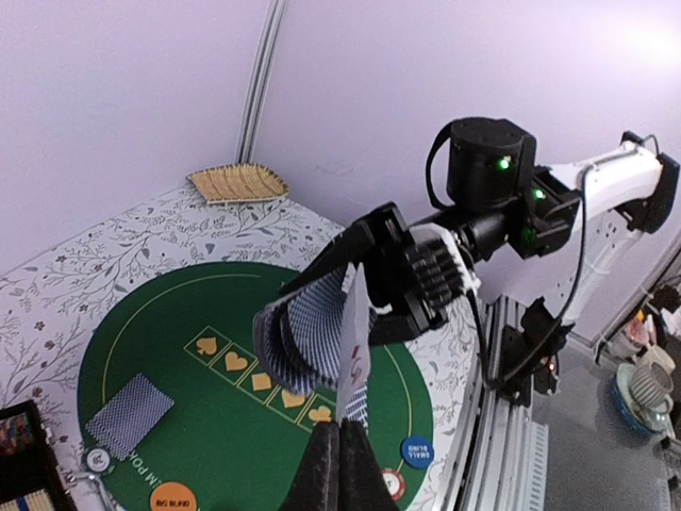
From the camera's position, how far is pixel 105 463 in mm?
285

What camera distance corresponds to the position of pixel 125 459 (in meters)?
0.30

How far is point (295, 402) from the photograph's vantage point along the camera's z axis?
435 mm

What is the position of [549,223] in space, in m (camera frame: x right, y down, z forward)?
(0.191, -0.025, 0.289)

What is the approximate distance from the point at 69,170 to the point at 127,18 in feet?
0.85

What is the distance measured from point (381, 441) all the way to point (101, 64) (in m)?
0.68

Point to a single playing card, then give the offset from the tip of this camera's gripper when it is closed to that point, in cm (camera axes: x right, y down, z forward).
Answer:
(353, 351), offset (0.5, -2.1, 1.3)

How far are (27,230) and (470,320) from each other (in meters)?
0.82

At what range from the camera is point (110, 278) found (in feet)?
1.63

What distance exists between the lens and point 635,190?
1.087 ft

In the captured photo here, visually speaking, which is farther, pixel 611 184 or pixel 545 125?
pixel 545 125

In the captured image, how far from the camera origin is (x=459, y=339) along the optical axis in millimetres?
629

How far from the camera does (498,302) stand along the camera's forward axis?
2.539ft

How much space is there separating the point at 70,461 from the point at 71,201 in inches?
16.48

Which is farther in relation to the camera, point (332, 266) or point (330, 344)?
point (332, 266)

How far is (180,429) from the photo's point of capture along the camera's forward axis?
1.168 ft

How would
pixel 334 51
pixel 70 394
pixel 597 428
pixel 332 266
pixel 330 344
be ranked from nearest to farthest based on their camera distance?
pixel 330 344 → pixel 332 266 → pixel 70 394 → pixel 597 428 → pixel 334 51

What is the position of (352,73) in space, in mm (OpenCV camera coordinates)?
(33, -380, 719)
